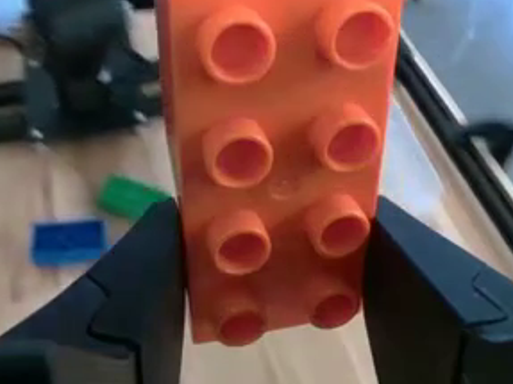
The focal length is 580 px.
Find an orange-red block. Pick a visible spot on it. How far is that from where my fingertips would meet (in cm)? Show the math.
Where the fingertips would meet: at (267, 224), depth ≈ 10.9 cm
Orange-red block: at (277, 15), depth ≈ 7.7 cm
Ahead = object depth - fingertip depth = 7.7 - 10.9 = -3.2 cm
Right of the fingertips ≈ -0.2 cm
Down from the fingertips ≈ -3.3 cm
Distance = √(ahead² + right² + down²) = √((-3.2)² + (-0.2)² + (-3.3)²) = 4.6 cm
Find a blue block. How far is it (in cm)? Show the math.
Pixel: (70, 242)
Edges: (32, 245), (107, 239)
Span in pixels = √((107 - 32)² + (245 - 239)²) = 75 px
Real span ≈ 6.6 cm
Distance from the camera = focal length × real span / span in pixels = 580 × 6.6 / 75 = 51.0 cm
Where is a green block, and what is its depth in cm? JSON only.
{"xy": [126, 197], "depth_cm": 55.0}
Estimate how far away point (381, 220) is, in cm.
9.3
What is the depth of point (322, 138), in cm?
8.1
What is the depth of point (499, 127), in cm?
60.4
